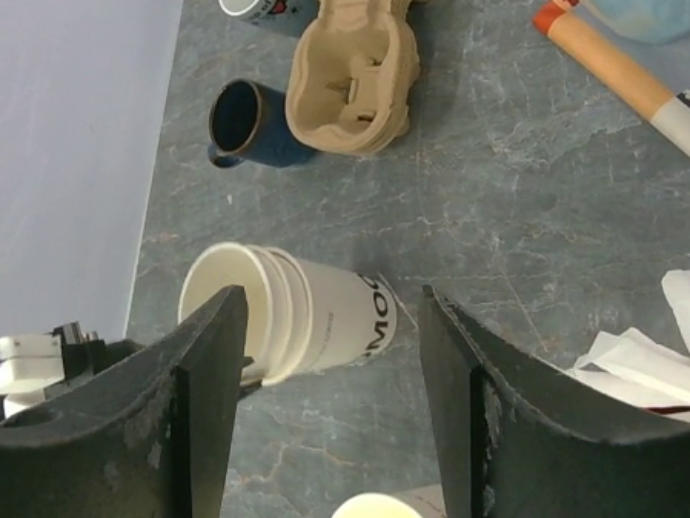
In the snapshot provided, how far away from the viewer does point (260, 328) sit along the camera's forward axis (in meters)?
0.36

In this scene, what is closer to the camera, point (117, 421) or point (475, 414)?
point (117, 421)

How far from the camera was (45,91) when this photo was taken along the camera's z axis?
0.66 meters

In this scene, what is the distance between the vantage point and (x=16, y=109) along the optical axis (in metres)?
0.64

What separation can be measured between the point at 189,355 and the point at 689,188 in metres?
0.33

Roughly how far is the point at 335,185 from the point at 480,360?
0.42m

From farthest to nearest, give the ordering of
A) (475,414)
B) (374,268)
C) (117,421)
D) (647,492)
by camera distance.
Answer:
(374,268), (475,414), (117,421), (647,492)

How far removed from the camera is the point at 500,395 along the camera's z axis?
0.08m

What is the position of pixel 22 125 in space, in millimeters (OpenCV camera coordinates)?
(-356, -148, 647)

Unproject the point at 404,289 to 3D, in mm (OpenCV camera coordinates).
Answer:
(45, 23, 460)

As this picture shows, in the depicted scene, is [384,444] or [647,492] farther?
[384,444]

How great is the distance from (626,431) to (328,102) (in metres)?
0.44

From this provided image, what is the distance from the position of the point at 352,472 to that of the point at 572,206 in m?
0.26

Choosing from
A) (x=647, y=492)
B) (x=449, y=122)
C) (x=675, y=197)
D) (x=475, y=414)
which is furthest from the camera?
(x=449, y=122)

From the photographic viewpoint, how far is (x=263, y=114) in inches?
18.31

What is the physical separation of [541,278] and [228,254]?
203 mm

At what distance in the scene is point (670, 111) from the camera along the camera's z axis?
0.34 metres

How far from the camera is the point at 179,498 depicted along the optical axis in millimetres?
90

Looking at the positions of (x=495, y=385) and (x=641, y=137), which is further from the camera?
(x=641, y=137)

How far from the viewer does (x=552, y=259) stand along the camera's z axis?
389mm

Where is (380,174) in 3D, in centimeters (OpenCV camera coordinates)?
(2.9, -6.9, 48.3)

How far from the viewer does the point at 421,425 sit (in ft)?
1.45

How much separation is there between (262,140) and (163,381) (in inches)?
15.84
